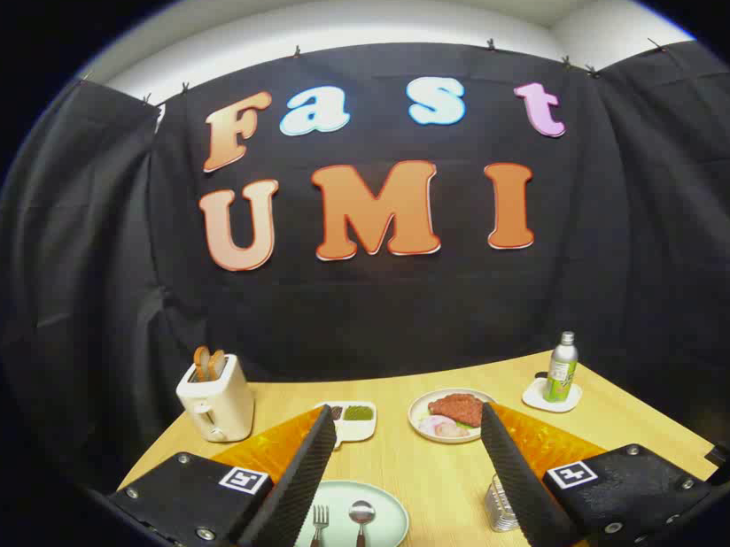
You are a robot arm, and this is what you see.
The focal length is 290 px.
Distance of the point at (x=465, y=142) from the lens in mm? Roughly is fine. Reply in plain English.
Roughly 807mm from the viewpoint.
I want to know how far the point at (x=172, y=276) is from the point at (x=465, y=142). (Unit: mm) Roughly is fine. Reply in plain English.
1132mm
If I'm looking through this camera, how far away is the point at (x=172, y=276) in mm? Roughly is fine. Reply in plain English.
893mm from the camera.
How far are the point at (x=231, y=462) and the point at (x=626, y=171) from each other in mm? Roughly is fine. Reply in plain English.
My estimate is 1322mm.
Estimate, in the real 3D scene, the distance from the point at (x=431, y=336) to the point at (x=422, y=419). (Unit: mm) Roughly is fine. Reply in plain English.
About 370mm, straight-line.
